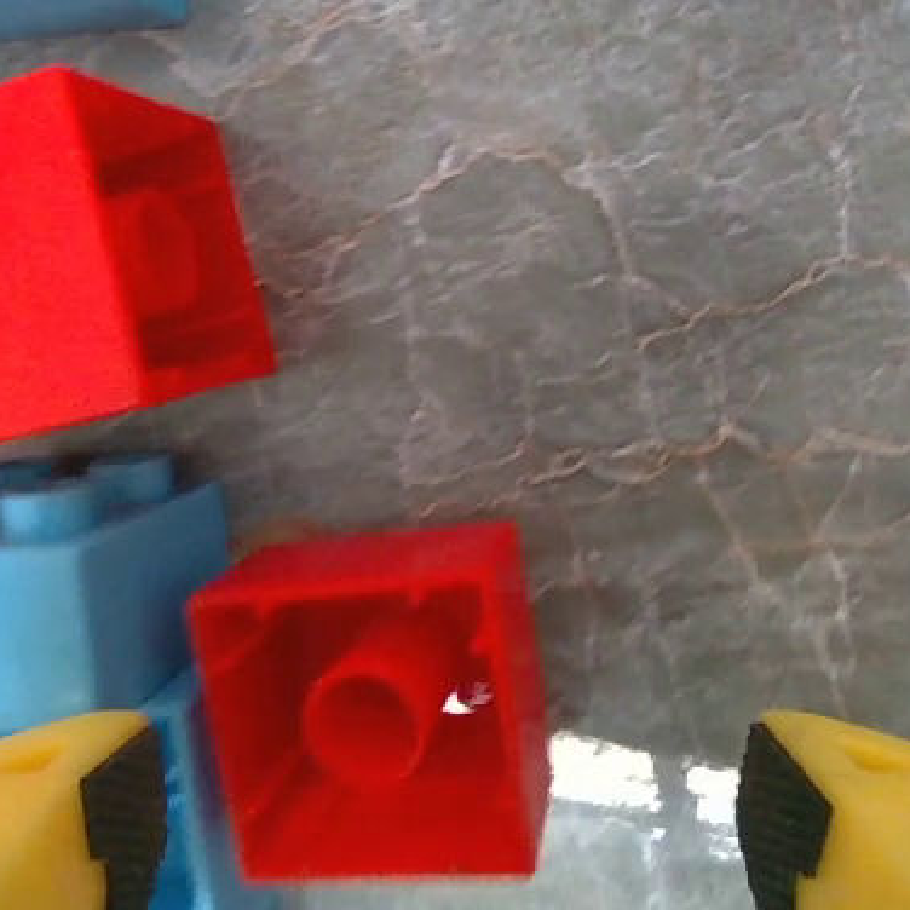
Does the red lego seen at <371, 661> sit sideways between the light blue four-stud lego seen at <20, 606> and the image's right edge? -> yes
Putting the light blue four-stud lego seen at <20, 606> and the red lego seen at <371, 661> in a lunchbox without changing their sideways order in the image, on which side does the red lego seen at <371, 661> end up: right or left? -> right
